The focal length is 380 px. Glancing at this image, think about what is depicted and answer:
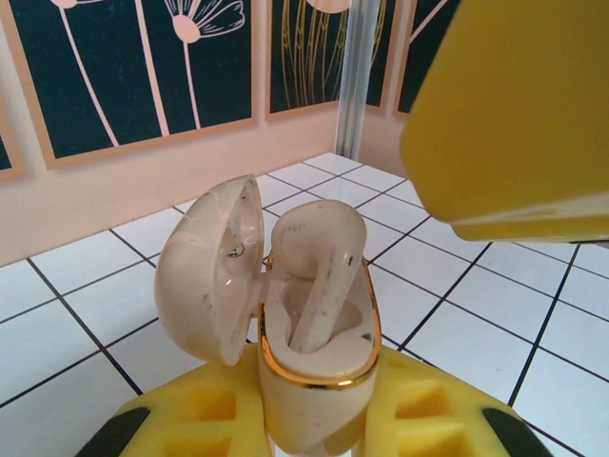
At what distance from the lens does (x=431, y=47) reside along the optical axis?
690 millimetres

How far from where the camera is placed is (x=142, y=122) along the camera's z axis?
499 mm

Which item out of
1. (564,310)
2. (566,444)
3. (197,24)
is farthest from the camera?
(197,24)

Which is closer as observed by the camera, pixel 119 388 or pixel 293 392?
pixel 293 392

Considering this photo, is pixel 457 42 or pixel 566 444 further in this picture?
pixel 566 444

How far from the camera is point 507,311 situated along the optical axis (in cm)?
42.2

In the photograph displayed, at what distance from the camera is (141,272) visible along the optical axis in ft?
1.45

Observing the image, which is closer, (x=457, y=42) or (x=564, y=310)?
(x=457, y=42)

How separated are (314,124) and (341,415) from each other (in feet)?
2.47

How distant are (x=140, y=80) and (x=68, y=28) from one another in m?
0.09

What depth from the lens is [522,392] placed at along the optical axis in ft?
1.09

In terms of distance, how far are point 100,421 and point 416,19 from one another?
764 mm

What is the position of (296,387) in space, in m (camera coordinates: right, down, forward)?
(-0.001, 0.027, 0.064)

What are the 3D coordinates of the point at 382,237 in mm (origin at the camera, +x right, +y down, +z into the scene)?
(115, 10, 545)

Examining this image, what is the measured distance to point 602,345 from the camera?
1.271 feet

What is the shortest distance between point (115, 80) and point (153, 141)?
0.09 meters

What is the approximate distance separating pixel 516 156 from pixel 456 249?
1.727 ft

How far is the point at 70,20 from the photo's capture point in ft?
1.31

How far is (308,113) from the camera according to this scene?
75.1 centimetres

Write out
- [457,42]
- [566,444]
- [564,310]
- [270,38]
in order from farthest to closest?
[270,38] → [564,310] → [566,444] → [457,42]

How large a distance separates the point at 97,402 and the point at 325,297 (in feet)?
1.02

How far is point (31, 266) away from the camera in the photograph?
439 millimetres

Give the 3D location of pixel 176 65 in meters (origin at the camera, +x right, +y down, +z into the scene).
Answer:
(-0.171, -0.223, 0.505)
